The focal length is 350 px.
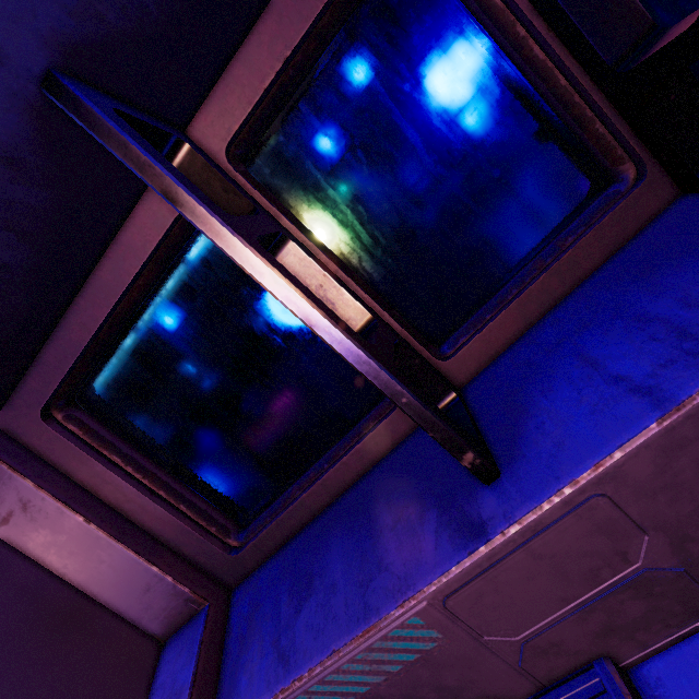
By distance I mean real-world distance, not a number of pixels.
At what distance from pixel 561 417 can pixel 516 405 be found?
16cm

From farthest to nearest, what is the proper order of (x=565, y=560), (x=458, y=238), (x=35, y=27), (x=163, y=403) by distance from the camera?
(x=163, y=403) > (x=458, y=238) > (x=565, y=560) > (x=35, y=27)

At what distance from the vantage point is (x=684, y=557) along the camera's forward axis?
96 cm

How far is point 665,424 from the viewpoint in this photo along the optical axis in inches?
33.5

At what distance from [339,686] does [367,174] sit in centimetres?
185

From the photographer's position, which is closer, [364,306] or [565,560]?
[565,560]

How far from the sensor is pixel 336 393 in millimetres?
1651

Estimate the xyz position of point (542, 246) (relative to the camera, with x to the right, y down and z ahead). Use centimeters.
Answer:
(78, -42, 141)

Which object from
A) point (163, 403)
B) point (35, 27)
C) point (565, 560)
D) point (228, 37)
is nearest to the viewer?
point (35, 27)

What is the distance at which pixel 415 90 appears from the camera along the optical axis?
4.21 ft

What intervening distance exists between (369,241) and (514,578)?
49.3 inches

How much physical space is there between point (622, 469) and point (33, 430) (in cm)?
225

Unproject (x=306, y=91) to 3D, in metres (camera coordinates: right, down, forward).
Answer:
(-0.16, -0.96, 1.30)

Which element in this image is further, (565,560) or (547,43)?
(547,43)

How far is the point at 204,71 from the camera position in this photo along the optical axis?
1102mm

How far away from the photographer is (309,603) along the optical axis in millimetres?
1363

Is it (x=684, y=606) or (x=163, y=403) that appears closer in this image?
(x=684, y=606)

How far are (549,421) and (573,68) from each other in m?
1.10

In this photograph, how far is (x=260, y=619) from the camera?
1.52 metres

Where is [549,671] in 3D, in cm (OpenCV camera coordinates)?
(64, 102, 111)

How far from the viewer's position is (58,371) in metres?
1.50

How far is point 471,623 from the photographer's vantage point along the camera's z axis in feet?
3.51

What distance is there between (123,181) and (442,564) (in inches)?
63.3
